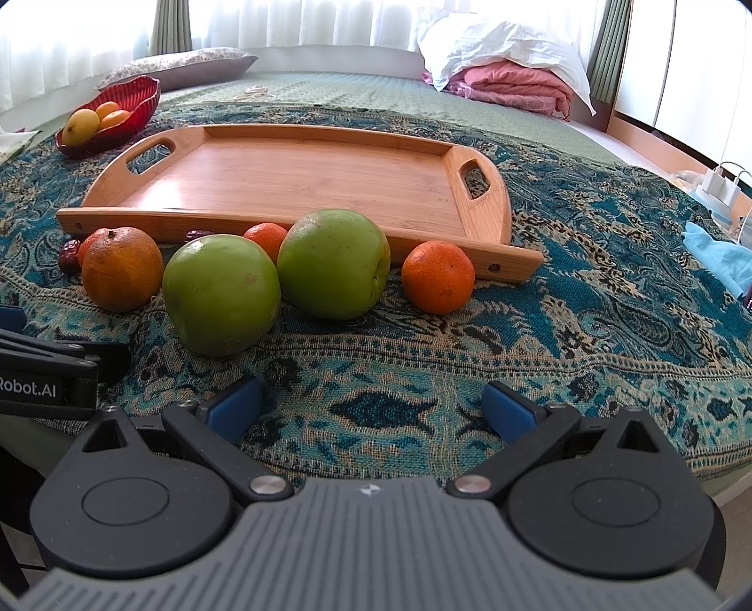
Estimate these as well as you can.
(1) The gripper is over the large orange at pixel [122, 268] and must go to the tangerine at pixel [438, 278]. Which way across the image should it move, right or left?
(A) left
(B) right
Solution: B
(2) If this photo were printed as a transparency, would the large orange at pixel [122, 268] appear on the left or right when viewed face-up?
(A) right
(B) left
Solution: B
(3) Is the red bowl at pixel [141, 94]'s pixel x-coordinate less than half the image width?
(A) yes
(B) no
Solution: A
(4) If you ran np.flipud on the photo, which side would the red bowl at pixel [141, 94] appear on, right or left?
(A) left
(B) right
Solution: A
